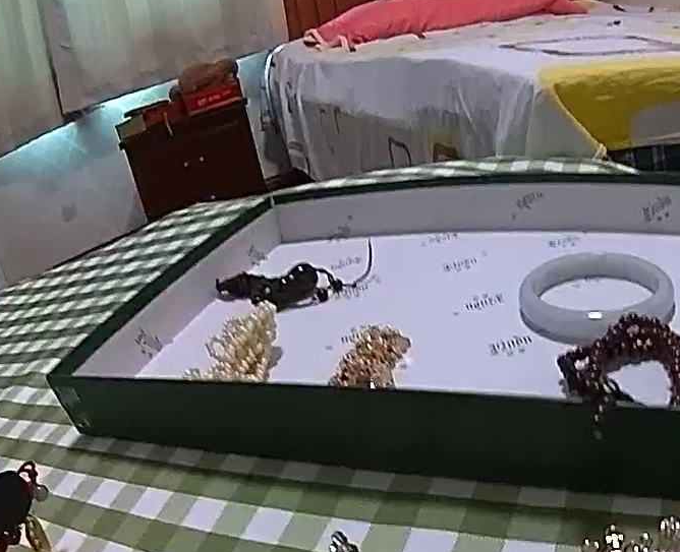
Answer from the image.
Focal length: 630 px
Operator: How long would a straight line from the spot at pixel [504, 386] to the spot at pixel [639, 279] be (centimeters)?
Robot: 9.5
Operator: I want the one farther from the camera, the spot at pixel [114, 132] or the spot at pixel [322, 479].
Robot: spot at pixel [114, 132]
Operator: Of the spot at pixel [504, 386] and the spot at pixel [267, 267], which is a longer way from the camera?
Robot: spot at pixel [267, 267]
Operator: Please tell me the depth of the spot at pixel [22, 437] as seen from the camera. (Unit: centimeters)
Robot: 30.2
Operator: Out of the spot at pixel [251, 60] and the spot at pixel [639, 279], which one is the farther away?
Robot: spot at pixel [251, 60]
